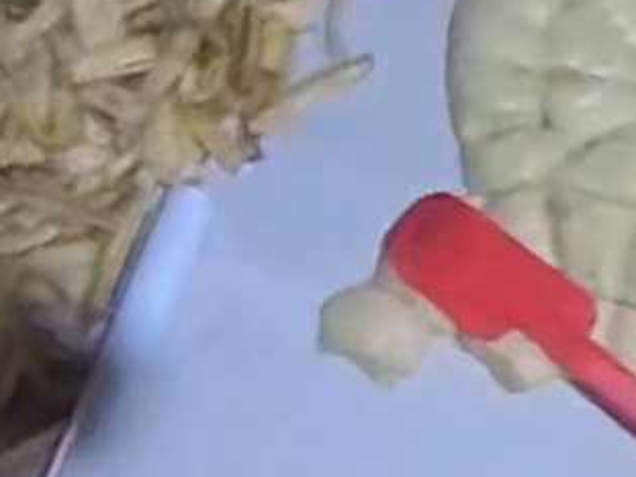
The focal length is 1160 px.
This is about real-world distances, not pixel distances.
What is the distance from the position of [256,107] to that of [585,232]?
17.1 centimetres

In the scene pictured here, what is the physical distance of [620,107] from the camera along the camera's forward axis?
1.834ft

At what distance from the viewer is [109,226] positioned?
0.56 meters

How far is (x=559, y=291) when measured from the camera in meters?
0.51

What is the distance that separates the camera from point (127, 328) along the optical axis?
0.53m

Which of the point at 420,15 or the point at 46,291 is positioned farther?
the point at 420,15

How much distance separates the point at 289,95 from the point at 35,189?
0.13 m

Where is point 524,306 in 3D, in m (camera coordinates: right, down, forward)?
(0.092, 0.030, 0.511)

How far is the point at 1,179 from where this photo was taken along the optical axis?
530mm

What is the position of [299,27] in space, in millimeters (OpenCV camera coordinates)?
(-9, -103, 573)

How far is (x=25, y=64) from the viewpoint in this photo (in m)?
0.54

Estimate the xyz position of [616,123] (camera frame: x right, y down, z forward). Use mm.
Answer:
(146, -56, 556)

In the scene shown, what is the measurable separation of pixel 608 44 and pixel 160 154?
0.745ft

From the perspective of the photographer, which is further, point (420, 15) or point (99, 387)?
point (420, 15)

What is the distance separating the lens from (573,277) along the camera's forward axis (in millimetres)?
520

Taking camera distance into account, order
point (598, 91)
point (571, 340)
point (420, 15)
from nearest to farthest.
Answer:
point (571, 340) < point (598, 91) < point (420, 15)

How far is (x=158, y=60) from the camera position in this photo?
550 millimetres

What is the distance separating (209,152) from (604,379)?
216 millimetres

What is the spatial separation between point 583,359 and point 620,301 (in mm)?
33

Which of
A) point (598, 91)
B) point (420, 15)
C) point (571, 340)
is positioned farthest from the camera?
point (420, 15)

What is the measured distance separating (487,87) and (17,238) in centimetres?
23.2

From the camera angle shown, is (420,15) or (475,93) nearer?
(475,93)

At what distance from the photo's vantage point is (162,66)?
1.802 ft
